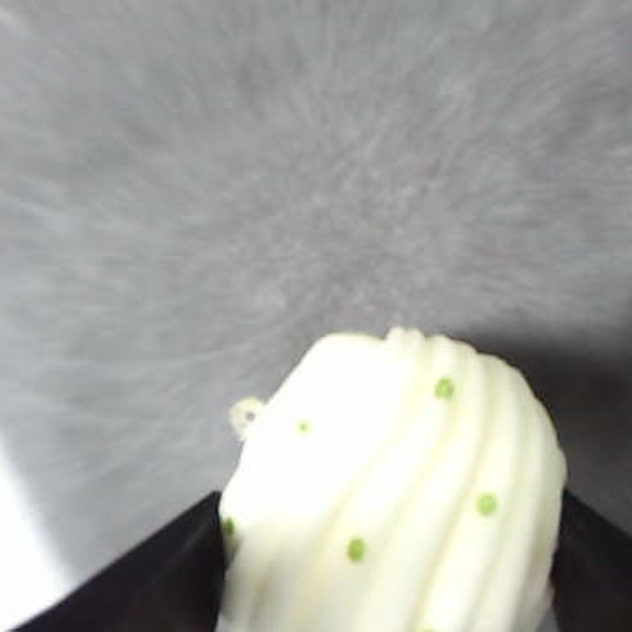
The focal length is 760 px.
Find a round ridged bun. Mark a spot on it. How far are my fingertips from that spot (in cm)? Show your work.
Where the fingertips would meet: pixel (390, 516), depth ≈ 12.3 cm
Round ridged bun: pixel (391, 501), depth ≈ 10.0 cm
Forward = object depth - fingertip depth = 10.0 - 12.3 = -2.3 cm
Right of the fingertips ≈ 0.0 cm
Down from the fingertips ≈ -0.8 cm
Total distance = √(forward² + right² + down²) = √((-2.3)² + 0.0² + (-0.8)²) = 2.4 cm
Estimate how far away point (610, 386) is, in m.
0.151
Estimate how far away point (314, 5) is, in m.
0.153
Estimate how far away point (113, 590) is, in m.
0.090
